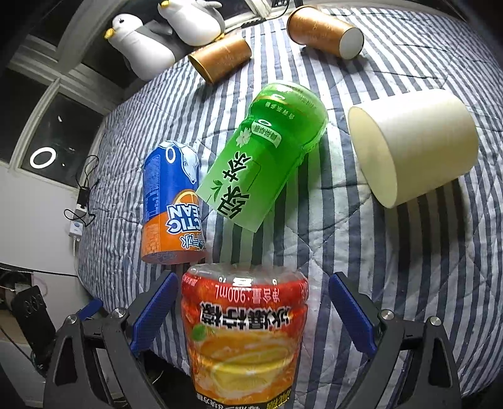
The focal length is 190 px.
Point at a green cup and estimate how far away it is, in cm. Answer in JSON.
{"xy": [260, 157], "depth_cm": 12.9}
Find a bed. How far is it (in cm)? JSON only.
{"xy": [392, 283], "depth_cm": 11.7}
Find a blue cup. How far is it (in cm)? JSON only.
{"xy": [171, 204], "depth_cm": 16.4}
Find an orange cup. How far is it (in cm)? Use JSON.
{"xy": [243, 333], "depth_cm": 8.9}
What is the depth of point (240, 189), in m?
0.13
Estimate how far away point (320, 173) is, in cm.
16.2
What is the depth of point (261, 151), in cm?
12.9
